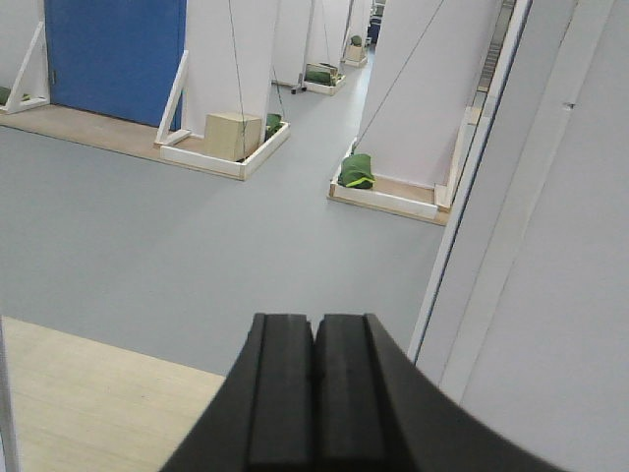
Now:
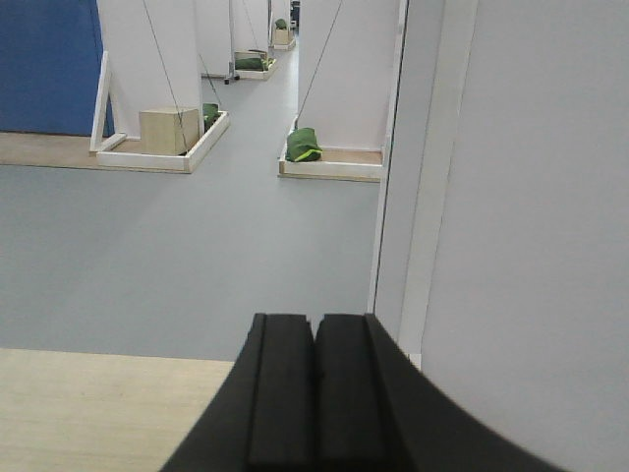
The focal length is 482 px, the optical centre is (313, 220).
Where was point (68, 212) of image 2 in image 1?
[124, 201]
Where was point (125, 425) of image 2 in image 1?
[141, 428]
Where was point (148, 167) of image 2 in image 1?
[206, 168]
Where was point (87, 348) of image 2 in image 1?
[120, 342]
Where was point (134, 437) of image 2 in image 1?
[147, 442]
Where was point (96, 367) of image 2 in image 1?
[125, 363]
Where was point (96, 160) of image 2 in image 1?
[159, 153]
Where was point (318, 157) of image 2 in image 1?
[370, 186]
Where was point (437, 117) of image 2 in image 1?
[500, 236]
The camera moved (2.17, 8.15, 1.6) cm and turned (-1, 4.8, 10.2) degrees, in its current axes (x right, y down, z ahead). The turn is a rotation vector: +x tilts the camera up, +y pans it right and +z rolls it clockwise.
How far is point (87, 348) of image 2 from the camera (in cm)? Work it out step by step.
Match in image 1: (120, 342)
Lens distortion: small
Corrected for the turn = (120, 342) rotated by (1, -4.8, -10.2) degrees = (98, 374)
Disparity in y = 374 - 348 = 26 px
Pixels from centre = 374 - 220 = 154 px
Depth = (focal length * move down - pixels from centre * move ahead) / disparity = (482 * 8.15 - 154 * 1.6) / 26 = (3928.3 - 246.4) / 26 = 3681.9 / 26 = 141.6 cm
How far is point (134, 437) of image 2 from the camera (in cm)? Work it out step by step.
Match in image 1: (147, 442)
Lens distortion: small
Corrected for the turn = (147, 442) rotated by (1, -4.8, -10.2) degrees = (145, 468)
Disparity in y = 468 - 437 = 31 px
Pixels from centre = 468 - 220 = 248 px
Depth = (focal length * move down - pixels from centre * move ahead) / disparity = (482 * 8.15 - 248 * 1.6) / 31 = (3928.3 - 396.8) / 31 = 3531.5 / 31 = 113.9 cm
